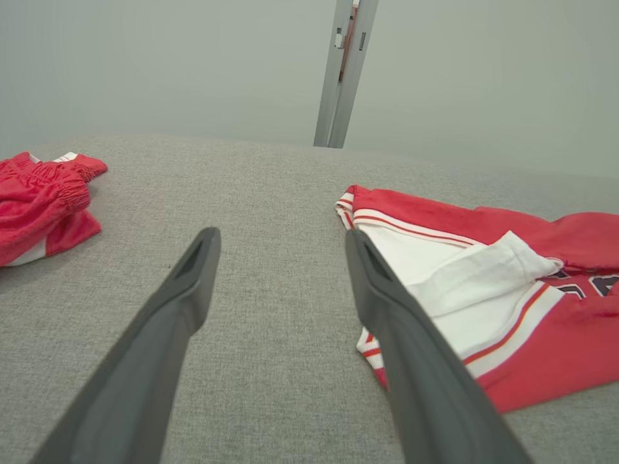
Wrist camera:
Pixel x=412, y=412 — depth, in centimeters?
6.5 centimeters

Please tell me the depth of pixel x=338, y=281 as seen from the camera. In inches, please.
9.8 inches

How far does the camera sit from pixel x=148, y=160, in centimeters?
35.7 centimeters

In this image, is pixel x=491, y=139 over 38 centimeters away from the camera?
yes

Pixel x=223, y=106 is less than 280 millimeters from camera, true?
no

